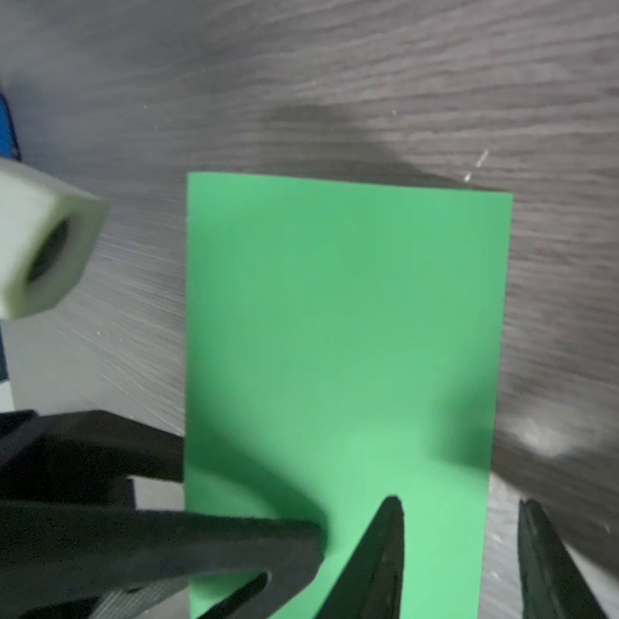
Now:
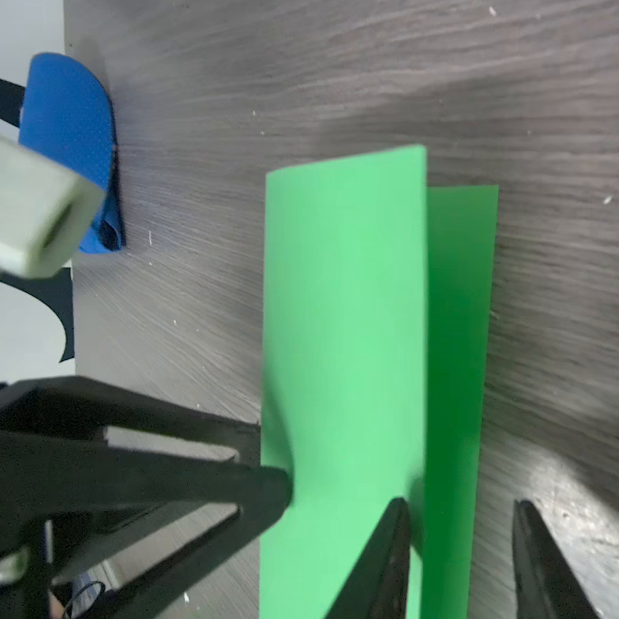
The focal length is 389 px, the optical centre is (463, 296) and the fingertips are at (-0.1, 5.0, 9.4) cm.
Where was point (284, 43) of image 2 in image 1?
[165, 29]
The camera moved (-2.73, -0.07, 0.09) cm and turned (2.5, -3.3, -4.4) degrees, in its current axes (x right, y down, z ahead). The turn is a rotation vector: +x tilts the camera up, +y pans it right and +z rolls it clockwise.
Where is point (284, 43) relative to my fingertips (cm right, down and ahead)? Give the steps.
Same point in image 1: (165, 29)
Lens distortion: small
With the camera's turn undone = (165, 29) rotated by (-2.5, 3.3, 4.4) degrees = (226, 43)
Parallax in x = 226 - 284 = -58 px
Pixels from centre = 226 - 463 = -237 px
Depth = (focal length * move right - pixels from centre * move ahead) / parallax = (389 * (-2.73) - (-237) * 0.09) / (-58) = (-1061.97 - (-21.33)) / (-58) = -1040.64 / (-58) = 17.9 cm
Right of the camera: about -8.2 cm
Down from the camera: about -10.9 cm
From the fingertips = (right, down, depth) - fingertips = (-8.2, -10.9, 17.9) - (-0.1, 5.0, 9.4) = (-8.1, -15.9, 8.5) cm
Between the fingers? no
